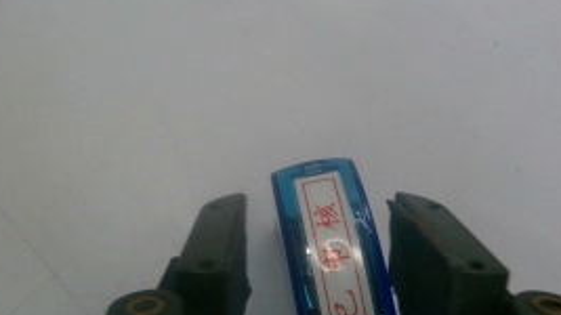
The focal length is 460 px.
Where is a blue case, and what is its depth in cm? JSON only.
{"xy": [339, 278], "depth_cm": 9.1}
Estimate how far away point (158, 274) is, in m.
0.152
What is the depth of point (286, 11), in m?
0.182
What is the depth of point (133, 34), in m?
0.183
